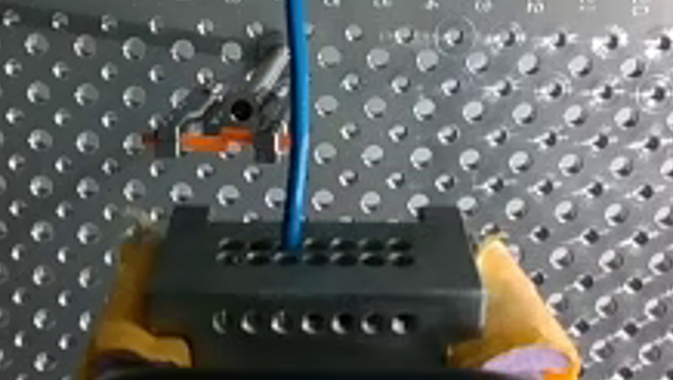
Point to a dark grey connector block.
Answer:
(316, 276)

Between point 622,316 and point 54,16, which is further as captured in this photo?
point 622,316

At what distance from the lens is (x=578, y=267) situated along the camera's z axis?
394 millimetres

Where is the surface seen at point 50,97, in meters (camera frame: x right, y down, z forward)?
(-0.118, -0.038, 0.379)

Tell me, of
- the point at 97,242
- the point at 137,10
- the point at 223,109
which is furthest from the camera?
the point at 97,242

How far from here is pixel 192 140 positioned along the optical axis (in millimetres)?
222

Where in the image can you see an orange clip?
(239, 122)

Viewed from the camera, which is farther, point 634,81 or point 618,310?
point 618,310

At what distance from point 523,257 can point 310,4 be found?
138 millimetres

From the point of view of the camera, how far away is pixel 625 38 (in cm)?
36.9

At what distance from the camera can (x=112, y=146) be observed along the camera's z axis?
384 millimetres

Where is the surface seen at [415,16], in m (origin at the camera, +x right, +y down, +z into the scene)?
(0.031, -0.069, 0.368)

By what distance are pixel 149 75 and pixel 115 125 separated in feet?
0.084

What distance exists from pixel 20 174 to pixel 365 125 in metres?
0.147

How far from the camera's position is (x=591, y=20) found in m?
0.367

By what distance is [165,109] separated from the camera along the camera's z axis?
0.380m

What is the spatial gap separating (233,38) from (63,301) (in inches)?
5.45

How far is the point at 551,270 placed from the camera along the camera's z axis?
395 mm

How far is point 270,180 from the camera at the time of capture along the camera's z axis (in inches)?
15.24
